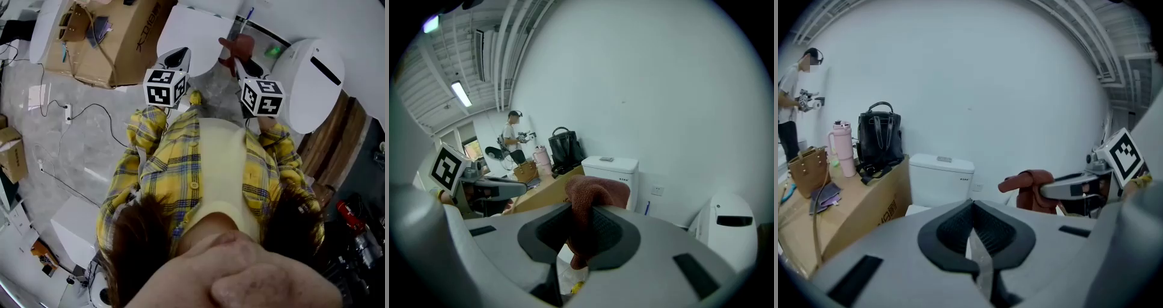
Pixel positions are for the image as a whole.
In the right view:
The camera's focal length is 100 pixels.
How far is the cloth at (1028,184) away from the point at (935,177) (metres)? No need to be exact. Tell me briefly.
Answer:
The 3D distance between the cloth at (1028,184) and the point at (935,177) comes to 0.46 metres.
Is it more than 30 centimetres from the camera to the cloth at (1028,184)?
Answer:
no
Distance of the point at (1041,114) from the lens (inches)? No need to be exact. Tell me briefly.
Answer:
The range from the camera to the point at (1041,114) is 27 inches.
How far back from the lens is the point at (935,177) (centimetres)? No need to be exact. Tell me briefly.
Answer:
The depth of the point at (935,177) is 50 centimetres.
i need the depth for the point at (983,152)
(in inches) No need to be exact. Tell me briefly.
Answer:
The camera sees the point at (983,152) at a depth of 28 inches.
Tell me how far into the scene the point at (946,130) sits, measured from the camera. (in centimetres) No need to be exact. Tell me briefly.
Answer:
Seen from the camera, the point at (946,130) lies at a depth of 64 centimetres.
